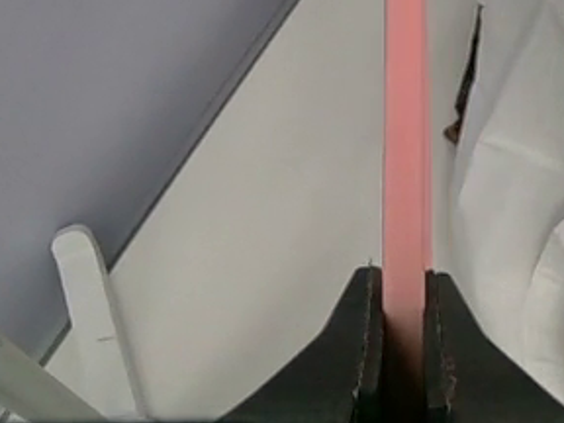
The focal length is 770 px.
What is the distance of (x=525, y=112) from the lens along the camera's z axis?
18.40 inches

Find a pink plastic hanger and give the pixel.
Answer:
(404,12)

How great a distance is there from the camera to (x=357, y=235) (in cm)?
61.2

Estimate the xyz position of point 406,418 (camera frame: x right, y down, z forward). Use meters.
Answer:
(0.018, 0.030, 0.108)

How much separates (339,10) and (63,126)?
287 millimetres

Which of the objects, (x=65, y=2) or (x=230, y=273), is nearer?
(x=65, y=2)

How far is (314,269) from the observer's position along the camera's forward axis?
1.984 ft

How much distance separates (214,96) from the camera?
0.709 metres

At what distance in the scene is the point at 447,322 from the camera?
0.111 metres

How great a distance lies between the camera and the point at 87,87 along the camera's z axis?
58.3 centimetres

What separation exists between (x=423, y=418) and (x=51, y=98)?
1.622 ft

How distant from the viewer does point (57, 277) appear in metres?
0.633

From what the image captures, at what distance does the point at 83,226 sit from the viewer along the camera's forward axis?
64.1 cm

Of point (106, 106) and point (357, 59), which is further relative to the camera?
point (357, 59)

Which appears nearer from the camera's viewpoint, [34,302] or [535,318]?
[535,318]

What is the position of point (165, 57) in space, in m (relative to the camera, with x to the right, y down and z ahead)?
(-0.093, -0.126, 0.648)

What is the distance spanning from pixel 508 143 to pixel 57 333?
1.230 feet

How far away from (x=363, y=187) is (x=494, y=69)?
6.74 inches
